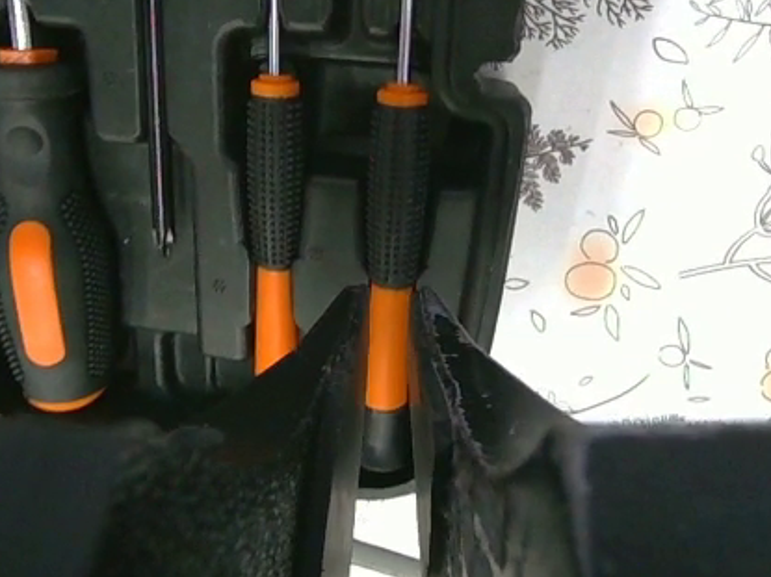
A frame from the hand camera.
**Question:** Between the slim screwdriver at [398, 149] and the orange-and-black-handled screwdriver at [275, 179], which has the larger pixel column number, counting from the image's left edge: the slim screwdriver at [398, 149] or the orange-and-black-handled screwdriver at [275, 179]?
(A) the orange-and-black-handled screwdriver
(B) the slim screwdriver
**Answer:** (B)

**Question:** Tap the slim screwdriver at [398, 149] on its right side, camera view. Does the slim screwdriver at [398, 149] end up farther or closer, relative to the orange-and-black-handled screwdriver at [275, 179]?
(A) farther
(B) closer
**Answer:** (B)

